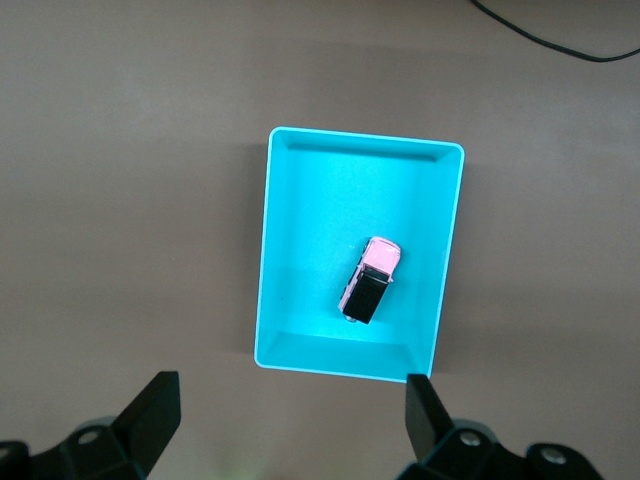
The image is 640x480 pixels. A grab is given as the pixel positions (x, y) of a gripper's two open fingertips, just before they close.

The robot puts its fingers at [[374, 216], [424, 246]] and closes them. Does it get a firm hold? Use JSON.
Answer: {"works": false, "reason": "misses"}

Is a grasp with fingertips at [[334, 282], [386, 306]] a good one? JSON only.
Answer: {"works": true}

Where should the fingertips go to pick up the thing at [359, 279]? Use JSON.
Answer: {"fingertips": [[343, 271], [392, 290]]}

